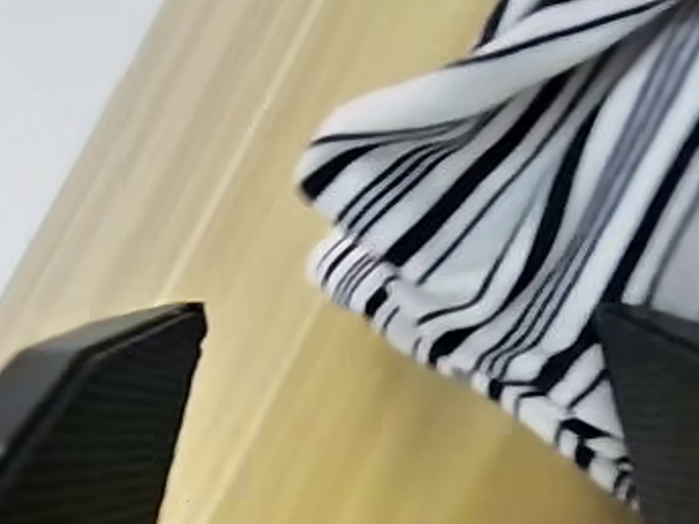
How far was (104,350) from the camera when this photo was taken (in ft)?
0.243

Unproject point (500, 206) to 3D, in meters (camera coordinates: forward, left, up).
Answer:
(0.119, -0.030, 0.011)

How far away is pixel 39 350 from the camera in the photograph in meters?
0.074

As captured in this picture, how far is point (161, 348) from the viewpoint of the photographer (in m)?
0.085

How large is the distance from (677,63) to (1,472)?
0.383 ft

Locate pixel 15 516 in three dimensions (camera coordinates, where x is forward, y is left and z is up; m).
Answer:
(0.060, 0.031, -0.024)

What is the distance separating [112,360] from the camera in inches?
2.90

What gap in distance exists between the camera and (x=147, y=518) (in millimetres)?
83

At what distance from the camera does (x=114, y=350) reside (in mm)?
74

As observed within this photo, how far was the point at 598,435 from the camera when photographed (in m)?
0.094

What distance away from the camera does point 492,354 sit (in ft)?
0.356

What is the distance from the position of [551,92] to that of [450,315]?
47 mm

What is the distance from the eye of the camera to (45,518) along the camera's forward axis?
0.064m

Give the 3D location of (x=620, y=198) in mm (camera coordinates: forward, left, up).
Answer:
(105, -48, 11)
